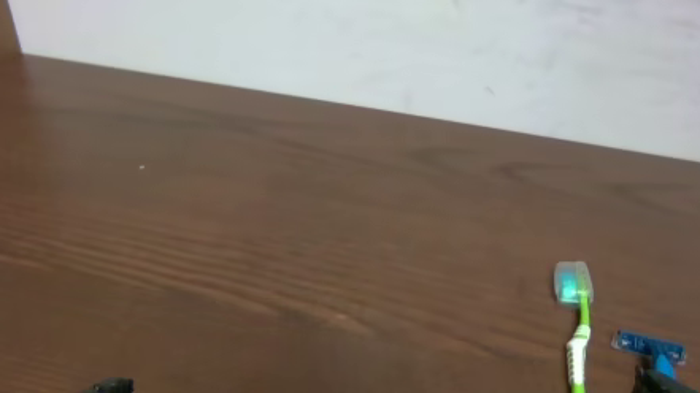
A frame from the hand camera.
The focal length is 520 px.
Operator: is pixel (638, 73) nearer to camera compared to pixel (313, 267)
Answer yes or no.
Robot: No.
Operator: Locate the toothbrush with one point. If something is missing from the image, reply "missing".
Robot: (578, 385)
